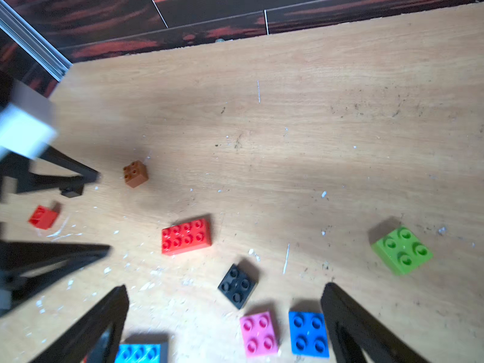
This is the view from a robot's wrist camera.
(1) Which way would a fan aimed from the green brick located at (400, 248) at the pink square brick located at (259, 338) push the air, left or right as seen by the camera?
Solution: left
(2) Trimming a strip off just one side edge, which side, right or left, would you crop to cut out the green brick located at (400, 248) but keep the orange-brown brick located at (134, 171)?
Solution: right
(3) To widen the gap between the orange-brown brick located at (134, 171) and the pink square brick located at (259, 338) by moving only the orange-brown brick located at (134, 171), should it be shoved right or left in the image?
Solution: left
